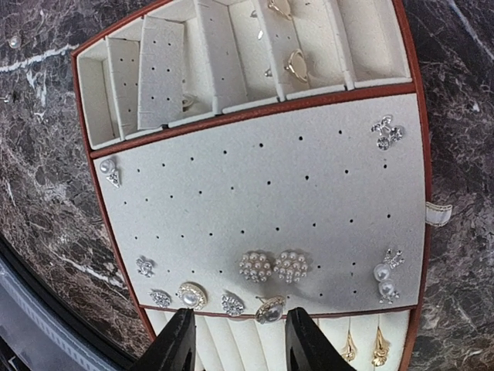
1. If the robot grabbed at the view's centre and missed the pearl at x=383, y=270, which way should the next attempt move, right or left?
right
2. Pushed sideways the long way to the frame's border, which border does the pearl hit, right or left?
left
